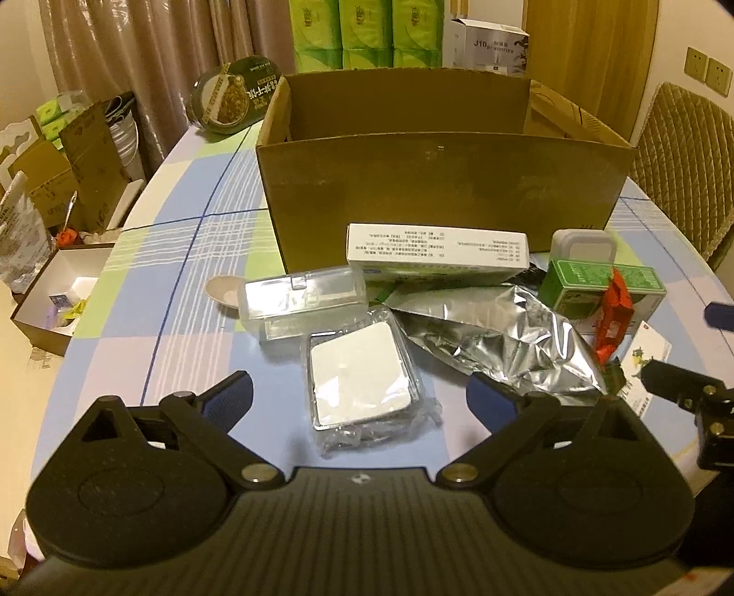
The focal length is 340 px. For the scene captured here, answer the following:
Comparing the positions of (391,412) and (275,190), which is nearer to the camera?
(391,412)

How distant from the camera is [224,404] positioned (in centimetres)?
10.9

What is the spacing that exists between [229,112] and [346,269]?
45.1cm

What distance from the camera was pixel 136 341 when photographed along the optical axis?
25.9 centimetres

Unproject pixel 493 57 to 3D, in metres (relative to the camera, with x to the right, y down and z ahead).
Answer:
(0.251, -0.453, 0.508)

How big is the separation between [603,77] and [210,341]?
3.592 feet

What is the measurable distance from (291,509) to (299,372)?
19.6cm

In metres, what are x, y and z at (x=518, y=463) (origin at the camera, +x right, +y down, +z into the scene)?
(0.032, 0.034, 0.059)

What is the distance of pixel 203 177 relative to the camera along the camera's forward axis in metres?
0.434

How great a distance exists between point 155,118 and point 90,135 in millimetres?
468

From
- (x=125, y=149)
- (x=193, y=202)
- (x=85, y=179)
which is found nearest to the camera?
(x=193, y=202)

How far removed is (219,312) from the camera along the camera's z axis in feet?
0.916

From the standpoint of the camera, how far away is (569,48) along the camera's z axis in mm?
594

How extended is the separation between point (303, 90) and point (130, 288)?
0.295 metres

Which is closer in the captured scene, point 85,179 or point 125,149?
point 85,179

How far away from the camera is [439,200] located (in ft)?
0.852

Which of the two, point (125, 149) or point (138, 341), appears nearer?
point (138, 341)

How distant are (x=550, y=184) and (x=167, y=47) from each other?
4.683 ft

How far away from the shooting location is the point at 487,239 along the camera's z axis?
0.220 m

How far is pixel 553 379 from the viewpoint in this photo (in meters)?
0.190

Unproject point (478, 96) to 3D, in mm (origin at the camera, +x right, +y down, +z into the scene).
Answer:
(154, -262, 382)

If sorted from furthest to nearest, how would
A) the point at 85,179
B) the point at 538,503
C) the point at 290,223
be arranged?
1. the point at 85,179
2. the point at 290,223
3. the point at 538,503

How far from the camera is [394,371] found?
20.7 cm
